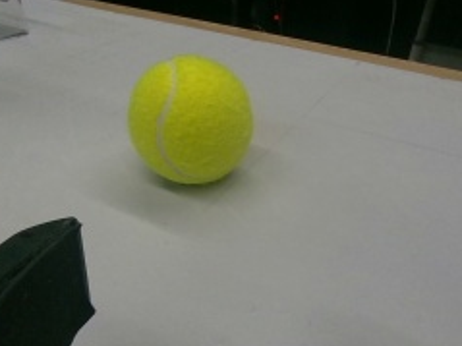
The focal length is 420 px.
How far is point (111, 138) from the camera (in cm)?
27.4
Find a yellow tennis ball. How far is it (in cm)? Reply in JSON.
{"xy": [190, 107], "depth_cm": 19.5}
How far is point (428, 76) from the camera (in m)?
0.395
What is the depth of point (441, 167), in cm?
26.7
